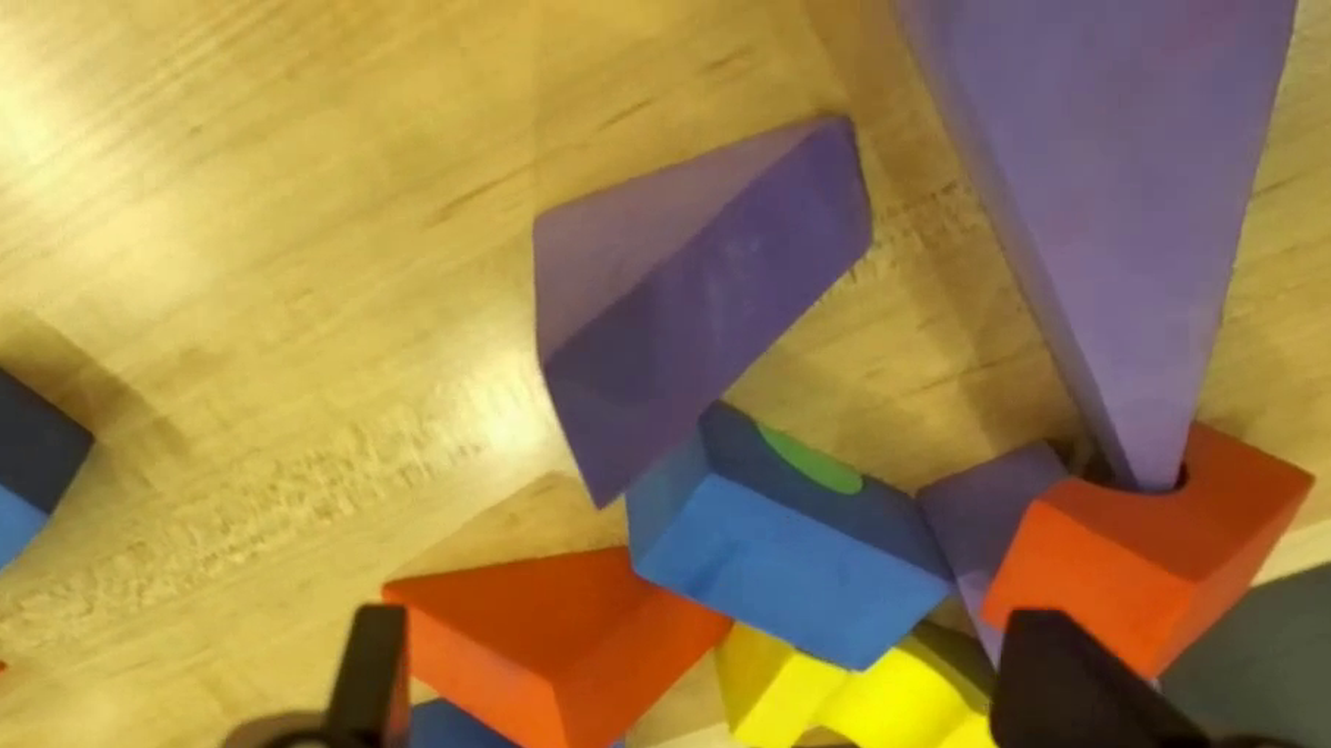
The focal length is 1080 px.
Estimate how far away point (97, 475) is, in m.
0.30
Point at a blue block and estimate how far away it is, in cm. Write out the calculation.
Location: (803, 565)
Endpoints: (747, 625), (829, 460)
Size in the image = sqrt((829 - 747)^2 + (625 - 460)^2) = 184 px
Real size ≈ 5.1 cm
Depth = focal length * real size / size in the image = 1080 * 5.1 / 184 = 29.9 cm
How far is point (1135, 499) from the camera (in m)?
0.25
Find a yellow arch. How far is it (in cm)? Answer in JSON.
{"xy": [868, 704], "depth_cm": 32.3}
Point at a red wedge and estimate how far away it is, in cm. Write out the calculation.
Location: (553, 644)
Endpoints: (479, 719), (596, 550)
Size in the image = sqrt((596 - 479)^2 + (719 - 550)^2) = 206 px
Real size ≈ 6.0 cm
Depth = focal length * real size / size in the image = 1080 * 6.0 / 206 = 31.5 cm
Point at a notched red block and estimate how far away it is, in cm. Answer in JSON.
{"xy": [1161, 544], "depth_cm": 24.2}
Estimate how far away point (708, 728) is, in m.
0.36
